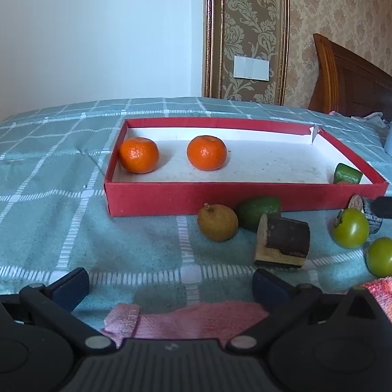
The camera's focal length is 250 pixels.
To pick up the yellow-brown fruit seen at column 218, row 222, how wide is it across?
3.1 centimeters
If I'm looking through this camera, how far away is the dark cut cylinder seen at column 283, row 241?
14.8 centimeters or so.
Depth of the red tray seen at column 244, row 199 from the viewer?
It's roughly 20.0 centimeters from the lens.
